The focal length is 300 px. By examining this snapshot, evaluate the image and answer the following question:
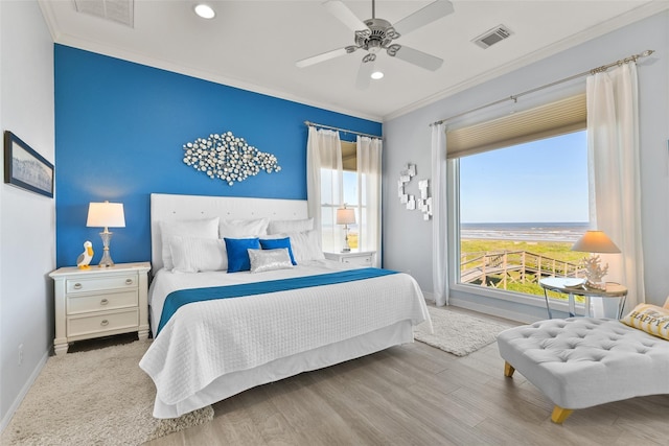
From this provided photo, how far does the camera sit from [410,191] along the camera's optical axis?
477cm

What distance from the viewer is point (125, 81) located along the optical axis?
321 centimetres

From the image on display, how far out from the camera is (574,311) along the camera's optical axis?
2830 mm

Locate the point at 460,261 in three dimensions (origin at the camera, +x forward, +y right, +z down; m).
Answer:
(4.24, 1.76, 0.54)

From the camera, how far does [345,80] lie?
3865mm

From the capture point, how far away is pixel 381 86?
13.2 ft

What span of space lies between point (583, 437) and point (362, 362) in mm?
1414

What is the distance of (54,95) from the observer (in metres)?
2.89

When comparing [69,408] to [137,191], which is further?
[137,191]

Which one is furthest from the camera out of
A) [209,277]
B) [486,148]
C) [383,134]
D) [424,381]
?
[383,134]

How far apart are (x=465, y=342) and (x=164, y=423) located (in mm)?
2479

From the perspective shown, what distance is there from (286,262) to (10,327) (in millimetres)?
1925

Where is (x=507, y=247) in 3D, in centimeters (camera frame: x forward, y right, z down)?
(439, 250, 35)

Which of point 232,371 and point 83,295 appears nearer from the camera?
point 232,371

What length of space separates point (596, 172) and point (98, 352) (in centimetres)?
473

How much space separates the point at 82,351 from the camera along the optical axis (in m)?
2.66

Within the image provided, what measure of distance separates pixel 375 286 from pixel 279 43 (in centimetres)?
253

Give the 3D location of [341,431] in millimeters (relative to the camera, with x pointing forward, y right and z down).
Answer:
(1652, 37, 1137)

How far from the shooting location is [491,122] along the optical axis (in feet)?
12.2

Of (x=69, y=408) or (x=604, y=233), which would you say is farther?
(x=604, y=233)

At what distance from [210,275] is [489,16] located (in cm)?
335

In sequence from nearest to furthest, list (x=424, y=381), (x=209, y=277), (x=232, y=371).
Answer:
(x=232, y=371) < (x=424, y=381) < (x=209, y=277)

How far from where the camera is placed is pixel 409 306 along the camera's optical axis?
2637mm
